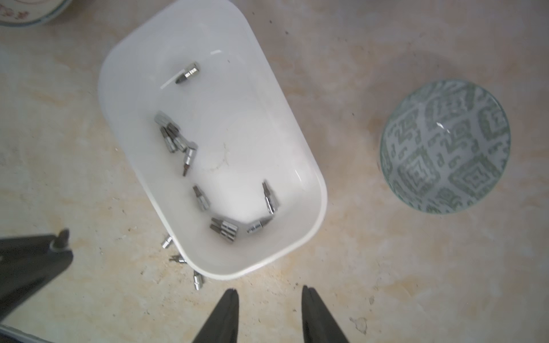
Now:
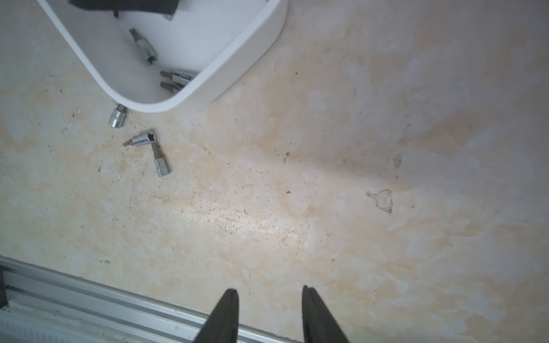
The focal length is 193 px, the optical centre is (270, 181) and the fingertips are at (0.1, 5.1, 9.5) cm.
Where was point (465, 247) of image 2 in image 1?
out of view
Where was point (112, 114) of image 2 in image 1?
[165, 238]
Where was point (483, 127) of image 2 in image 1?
[425, 287]
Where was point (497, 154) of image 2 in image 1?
[433, 304]
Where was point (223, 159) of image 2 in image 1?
[247, 281]
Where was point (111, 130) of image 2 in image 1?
[159, 246]
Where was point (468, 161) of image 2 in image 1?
[416, 306]
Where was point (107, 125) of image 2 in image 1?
[158, 243]
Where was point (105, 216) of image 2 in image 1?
[138, 310]
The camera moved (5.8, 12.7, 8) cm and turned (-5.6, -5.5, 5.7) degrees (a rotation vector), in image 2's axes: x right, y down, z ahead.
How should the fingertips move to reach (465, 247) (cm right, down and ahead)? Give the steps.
In image 1: out of view, so can't triangulate
Depth: about 18.5 cm
Right of the camera: about 18.8 cm
Down from the camera: about 5.9 cm
From the fingertips = (right, down, depth) - fingertips = (18.8, 5.9, 18.5) - (0.1, 5.1, 9.5) = (18.7, 0.8, 9.0) cm
Would closing now pinch that exact spot? no
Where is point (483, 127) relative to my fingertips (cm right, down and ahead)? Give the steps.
In image 1: (425, 287)
Lens distortion: small, but non-square pixels can throw off triangulation
Depth: about 16.4 cm
Right of the camera: about 18.2 cm
Down from the camera: about -4.4 cm
From the fingertips = (right, down, depth) - fingertips = (18.2, -4.4, 16.4) - (0.1, 5.1, 9.5) = (18.1, -9.5, 6.9) cm
Would closing now pinch that exact spot? no
